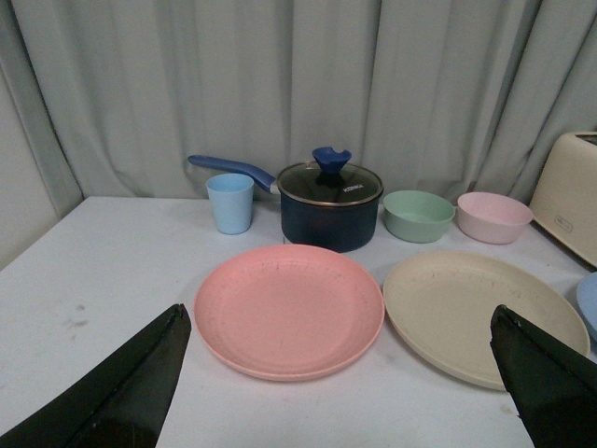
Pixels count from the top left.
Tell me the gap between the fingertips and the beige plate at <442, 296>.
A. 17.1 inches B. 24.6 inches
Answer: A
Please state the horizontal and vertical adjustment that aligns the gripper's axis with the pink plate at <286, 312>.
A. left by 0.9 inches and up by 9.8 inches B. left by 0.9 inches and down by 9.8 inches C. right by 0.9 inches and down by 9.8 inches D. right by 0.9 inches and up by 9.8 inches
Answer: B
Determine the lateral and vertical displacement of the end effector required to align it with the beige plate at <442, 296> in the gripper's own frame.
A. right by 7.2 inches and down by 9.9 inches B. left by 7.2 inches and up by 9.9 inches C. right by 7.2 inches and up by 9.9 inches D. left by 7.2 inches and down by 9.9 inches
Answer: A
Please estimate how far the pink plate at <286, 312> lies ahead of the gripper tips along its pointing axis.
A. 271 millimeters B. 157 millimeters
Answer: A
